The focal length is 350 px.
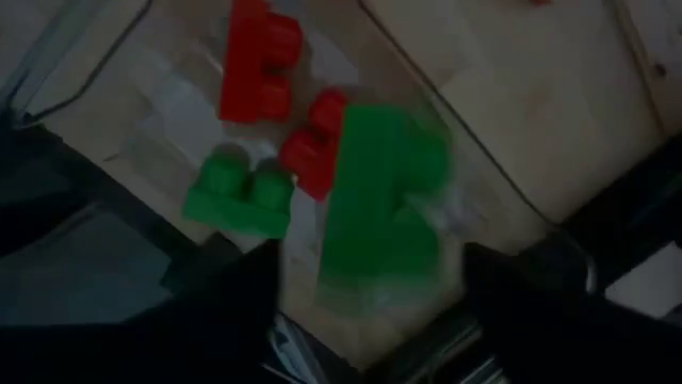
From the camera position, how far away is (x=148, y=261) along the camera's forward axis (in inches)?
9.93

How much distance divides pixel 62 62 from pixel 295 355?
261mm

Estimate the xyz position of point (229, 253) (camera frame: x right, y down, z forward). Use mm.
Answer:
(-83, 44, 256)

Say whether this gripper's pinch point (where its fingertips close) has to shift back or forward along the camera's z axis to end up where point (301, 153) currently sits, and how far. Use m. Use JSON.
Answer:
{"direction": "forward", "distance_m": 0.091}

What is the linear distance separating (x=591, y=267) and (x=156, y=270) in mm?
357

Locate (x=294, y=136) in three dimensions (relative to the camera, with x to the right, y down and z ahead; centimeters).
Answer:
(-2.7, -3.3, 20.0)

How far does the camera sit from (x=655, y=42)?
0.242 meters

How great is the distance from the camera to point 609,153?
27.1 centimetres

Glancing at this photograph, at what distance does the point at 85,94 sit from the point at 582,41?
32.0cm

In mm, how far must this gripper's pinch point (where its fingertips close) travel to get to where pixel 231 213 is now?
118

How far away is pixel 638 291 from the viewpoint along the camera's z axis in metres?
0.298

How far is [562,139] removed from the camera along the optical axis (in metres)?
0.261

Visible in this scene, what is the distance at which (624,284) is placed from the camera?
29.4 cm

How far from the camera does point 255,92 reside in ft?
0.602

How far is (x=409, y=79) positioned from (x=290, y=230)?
0.135 m

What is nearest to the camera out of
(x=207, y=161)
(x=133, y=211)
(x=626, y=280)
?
(x=207, y=161)

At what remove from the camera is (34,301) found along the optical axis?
24.4 centimetres

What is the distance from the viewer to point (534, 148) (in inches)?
10.26

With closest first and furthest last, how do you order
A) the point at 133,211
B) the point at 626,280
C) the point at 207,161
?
1. the point at 207,161
2. the point at 133,211
3. the point at 626,280

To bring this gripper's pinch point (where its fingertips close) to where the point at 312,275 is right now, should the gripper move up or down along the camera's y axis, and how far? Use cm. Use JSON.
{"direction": "down", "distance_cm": 4.7}

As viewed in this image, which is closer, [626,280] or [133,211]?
[133,211]

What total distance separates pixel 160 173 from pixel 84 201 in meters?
0.055

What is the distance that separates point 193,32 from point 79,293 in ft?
0.664

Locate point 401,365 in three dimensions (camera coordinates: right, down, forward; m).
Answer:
(0.053, 0.152, 0.305)

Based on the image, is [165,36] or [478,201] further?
[478,201]

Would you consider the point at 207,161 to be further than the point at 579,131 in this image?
No

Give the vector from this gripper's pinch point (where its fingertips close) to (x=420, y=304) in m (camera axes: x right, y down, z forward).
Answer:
(0.059, 0.079, 0.193)
